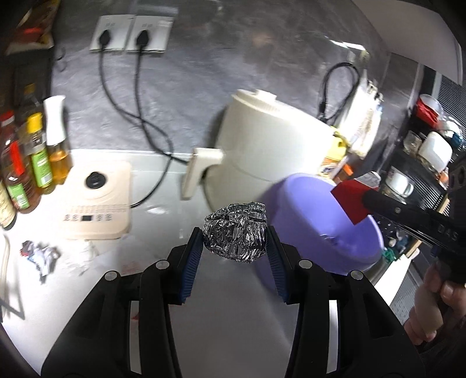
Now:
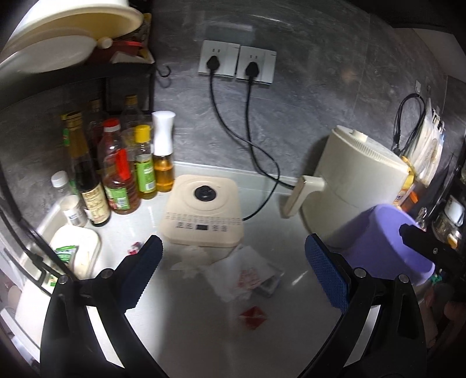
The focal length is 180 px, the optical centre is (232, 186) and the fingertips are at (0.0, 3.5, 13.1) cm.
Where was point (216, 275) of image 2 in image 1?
[96, 271]
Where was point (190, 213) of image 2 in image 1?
[78, 203]
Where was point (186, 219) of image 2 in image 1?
[73, 210]
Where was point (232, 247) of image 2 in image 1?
[117, 237]
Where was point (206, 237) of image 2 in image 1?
[91, 228]
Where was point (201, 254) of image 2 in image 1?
[87, 248]
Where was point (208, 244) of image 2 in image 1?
[93, 236]
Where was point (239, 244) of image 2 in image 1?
[124, 234]
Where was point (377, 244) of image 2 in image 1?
[292, 220]
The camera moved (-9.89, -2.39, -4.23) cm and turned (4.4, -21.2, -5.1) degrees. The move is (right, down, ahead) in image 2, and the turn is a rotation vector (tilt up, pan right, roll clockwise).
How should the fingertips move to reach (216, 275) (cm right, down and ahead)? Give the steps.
Match in image 1: (96, 271)
Lens distortion: too large to triangulate
Depth: about 26.8 cm
Right of the camera: about -2.6 cm
Down from the camera: about 14.5 cm
From the fingertips = (right, down, depth) - fingertips = (-2.6, 14.5, 26.8) - (0.0, 3.5, 13.1) = (-2.6, 11.0, 13.7) cm
Would the fingertips close on that exact spot? no
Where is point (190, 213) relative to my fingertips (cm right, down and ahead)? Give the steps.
Match in image 1: (78, 203)
Lens distortion: too large to triangulate
Depth: about 37.8 cm
Right of the camera = (x - centre x) * depth / focal length = (190 - 232) * 37.8 / 180 = -8.8 cm
Down from the camera = (y - centre y) * depth / focal length = (213 - 186) * 37.8 / 180 = 5.7 cm
From the fingertips = (right, down, depth) - fingertips = (-8.8, 5.7, 37.8) - (0.0, 3.5, 13.1) = (-8.8, 2.2, 24.7) cm
Would the fingertips close on that exact spot? no
